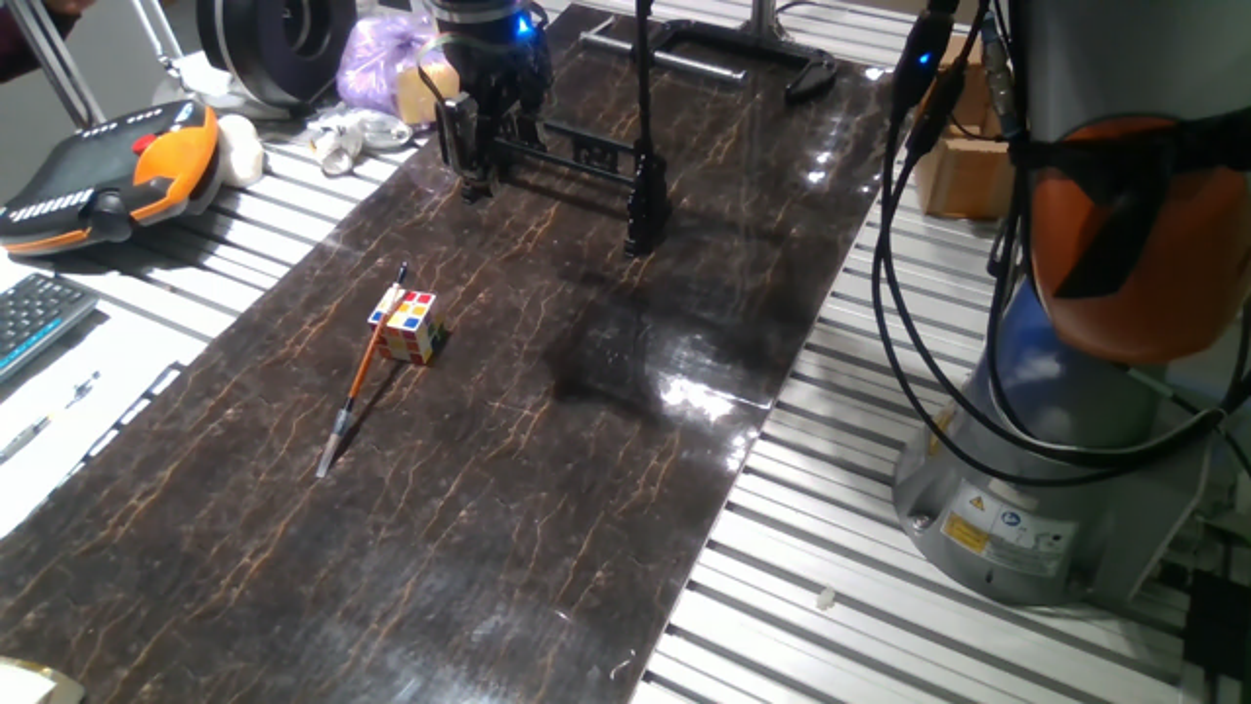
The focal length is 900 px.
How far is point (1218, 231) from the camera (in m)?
0.452
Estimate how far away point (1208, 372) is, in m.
0.489
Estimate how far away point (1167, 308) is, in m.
0.471
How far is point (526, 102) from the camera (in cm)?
82.9
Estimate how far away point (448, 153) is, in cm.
75.6
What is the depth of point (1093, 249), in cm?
47.9
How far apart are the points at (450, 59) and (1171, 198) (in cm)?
52.2
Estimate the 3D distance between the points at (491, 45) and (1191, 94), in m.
0.479
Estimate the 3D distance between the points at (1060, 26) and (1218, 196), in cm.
11.5
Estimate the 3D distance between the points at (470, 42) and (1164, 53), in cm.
47.6
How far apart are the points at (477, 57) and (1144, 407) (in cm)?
53.0
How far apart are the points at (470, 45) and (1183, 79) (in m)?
0.487
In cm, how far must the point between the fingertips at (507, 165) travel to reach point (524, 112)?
5.2
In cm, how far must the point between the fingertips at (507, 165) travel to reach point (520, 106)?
5.6
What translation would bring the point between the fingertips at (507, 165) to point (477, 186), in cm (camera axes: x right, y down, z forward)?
-2.0, 2.8, -4.6
